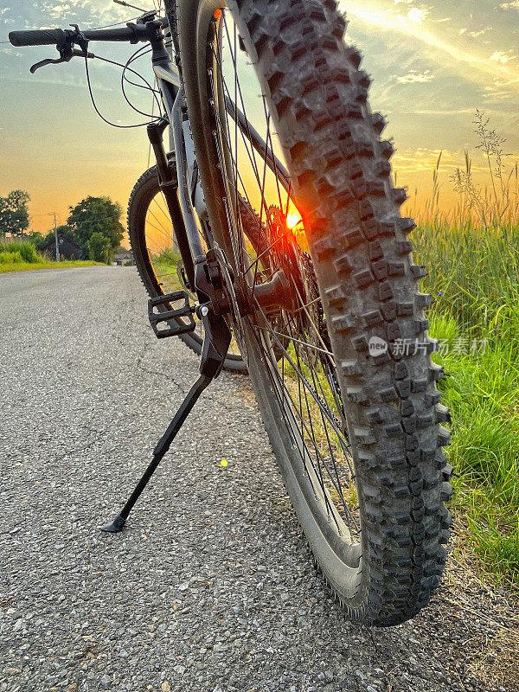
Guess how far the handlebar at 90,35 is from the lens.
[A] 133.4 inches [B] 63.6 inches
B

For the bicycle frame at 189,164 and the brake lever at 60,60, which is farther from the camera?
[A] the bicycle frame [B] the brake lever
B

distance the brake lever at 60,60 and the bicycle frame at 189,164
[A] 19.8 inches [B] 8.7 inches [C] 13.1 inches [D] 5.8 inches
A

Depth check: is the black handlebar grip at 37,37 in front of point 345,268 from the camera's point of view?
[A] No [B] Yes
A

Find the distance between the handlebar at 90,35 and the black handlebar grip at 37,37.
[A] 1.0 inches [B] 4.4 inches [C] 2.1 inches
B

From where this photo was taken, how far away is point 337,137?
[A] 35.0 inches [B] 75.0 inches
A

Point 406,483 is how far from the camera?
[A] 36.3 inches [B] 17.2 inches [C] 25.0 inches [D] 11.8 inches
A

